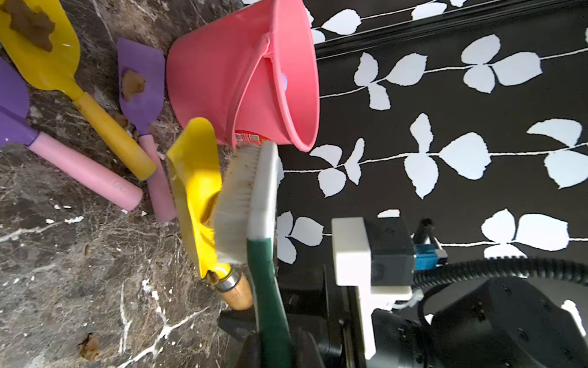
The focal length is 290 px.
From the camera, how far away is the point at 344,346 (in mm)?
209

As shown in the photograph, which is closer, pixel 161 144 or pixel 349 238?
pixel 349 238

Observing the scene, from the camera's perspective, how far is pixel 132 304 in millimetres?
323

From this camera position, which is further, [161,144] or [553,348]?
[161,144]

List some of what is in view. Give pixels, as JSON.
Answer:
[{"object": "brush", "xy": [250, 196]}]

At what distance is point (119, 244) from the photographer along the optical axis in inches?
12.17

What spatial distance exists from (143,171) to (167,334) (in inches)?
8.32

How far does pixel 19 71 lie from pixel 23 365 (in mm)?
224

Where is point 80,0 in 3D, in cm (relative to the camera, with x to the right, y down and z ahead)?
(-22.0, -17.6, 27.9)

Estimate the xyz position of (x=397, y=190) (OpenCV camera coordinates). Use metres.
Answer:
(0.266, 0.015, 0.778)

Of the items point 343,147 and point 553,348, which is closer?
point 553,348

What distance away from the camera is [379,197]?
2.592 feet

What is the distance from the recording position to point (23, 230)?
0.223 meters

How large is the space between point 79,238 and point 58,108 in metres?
0.118

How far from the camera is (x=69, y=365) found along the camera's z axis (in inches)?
9.95

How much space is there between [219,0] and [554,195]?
0.805 meters

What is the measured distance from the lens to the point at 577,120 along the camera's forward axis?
0.682 m

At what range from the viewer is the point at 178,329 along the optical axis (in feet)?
1.297
